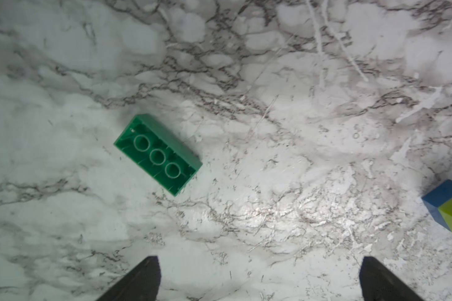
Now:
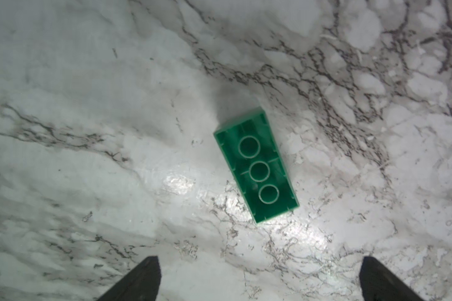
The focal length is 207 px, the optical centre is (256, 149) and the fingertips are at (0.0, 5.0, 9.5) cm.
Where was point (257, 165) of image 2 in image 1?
[154, 153]
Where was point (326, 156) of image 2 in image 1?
[217, 126]
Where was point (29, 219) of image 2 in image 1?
[48, 254]
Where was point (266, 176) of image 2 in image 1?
[164, 158]
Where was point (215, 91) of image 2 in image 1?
[118, 117]
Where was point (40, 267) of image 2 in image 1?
[67, 287]
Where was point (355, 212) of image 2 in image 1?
[265, 160]
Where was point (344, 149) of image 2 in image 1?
[227, 116]
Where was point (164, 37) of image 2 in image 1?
[72, 99]
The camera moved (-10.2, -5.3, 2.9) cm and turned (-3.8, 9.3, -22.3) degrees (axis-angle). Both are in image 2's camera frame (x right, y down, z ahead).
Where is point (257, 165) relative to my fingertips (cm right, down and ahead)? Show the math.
Match in image 1: (154, 153)
Lens distortion: small
Corrected for the turn = (154, 153) rotated by (3.8, -9.3, 22.3) degrees = (118, 89)
Disparity in x = 118 - 257 = -139 px
Pixels from centre = 118 - 256 = -138 px
Depth = (focal length * move right - pixels from centre * move ahead) / disparity = (207 * (-10.2) - (-138) * 2.9) / (-139) = (-2111.4 - (-400.2)) / (-139) = -1711.2 / (-139) = 12.3 cm
Right of the camera = (x - centre x) * depth / focal length = (257 - 256) * 12.3 / 207 = 0.1 cm
Down from the camera = (y - centre y) * depth / focal length = (165 - 149) * 12.3 / 207 = 1.0 cm
Offset = (right, down, depth) - fingertips = (0.1, 1.0, 12.3) - (0.0, 5.0, 9.5) = (0.1, -4.0, 2.8) cm
Would the fingertips close on that exact spot? no
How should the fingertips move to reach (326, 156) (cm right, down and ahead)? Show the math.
Match in image 1: (217, 126)
Lens distortion: small
Corrected for the turn = (217, 126) rotated by (3.8, -9.3, 22.3) degrees = (196, 91)
Disparity in x = 196 - 326 = -130 px
Pixels from centre = 196 - 256 = -60 px
Depth = (focal length * move right - pixels from centre * move ahead) / disparity = (207 * (-10.2) - (-60) * 2.9) / (-130) = (-2111.4 - (-174)) / (-130) = -1937.4 / (-130) = 14.9 cm
Right of the camera = (x - centre x) * depth / focal length = (326 - 256) * 14.9 / 207 = 5.0 cm
Down from the camera = (y - centre y) * depth / focal length = (156 - 149) * 14.9 / 207 = 0.5 cm
Offset = (right, down, depth) - fingertips = (5.0, 0.5, 14.9) - (0.0, 5.0, 9.5) = (5.0, -4.5, 5.4) cm
Would the fingertips close on that exact spot? no
